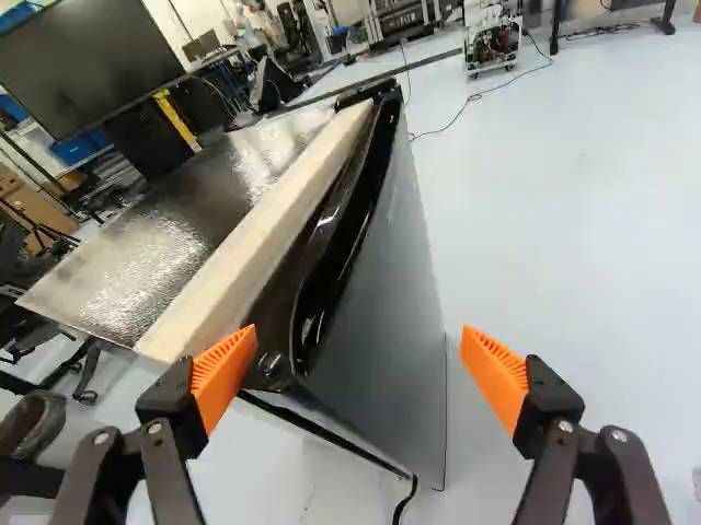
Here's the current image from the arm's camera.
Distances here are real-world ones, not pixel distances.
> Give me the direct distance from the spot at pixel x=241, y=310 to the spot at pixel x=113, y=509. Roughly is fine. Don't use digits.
twelve centimetres
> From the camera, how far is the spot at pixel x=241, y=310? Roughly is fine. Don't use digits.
twenty centimetres
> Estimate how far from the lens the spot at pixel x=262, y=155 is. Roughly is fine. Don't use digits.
thirty-seven centimetres
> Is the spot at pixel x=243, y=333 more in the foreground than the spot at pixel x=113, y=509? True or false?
false
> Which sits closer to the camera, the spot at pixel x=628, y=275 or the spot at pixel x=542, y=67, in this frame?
the spot at pixel x=628, y=275
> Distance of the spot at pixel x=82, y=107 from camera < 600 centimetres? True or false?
true
